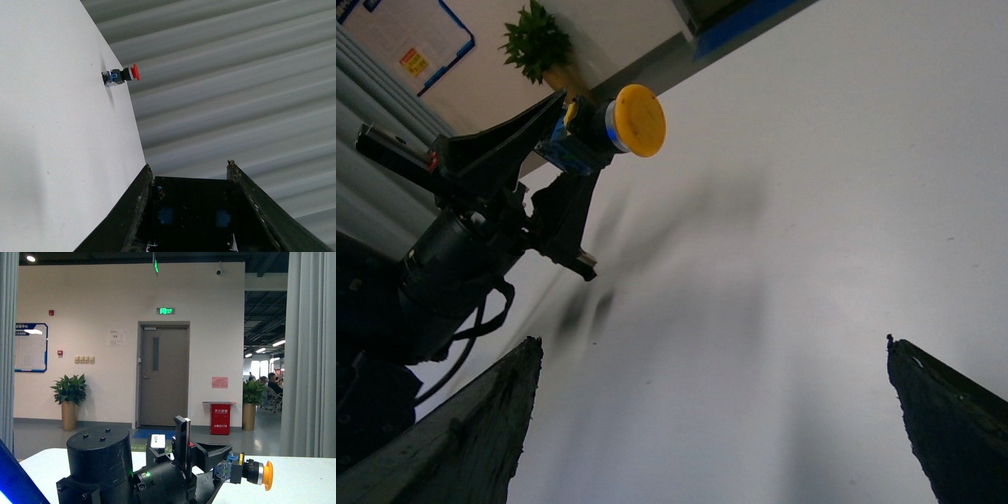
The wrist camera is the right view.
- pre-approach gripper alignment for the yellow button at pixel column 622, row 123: left: 1.3 inches, up: 0.9 inches
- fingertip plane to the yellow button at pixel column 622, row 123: 5.5 inches
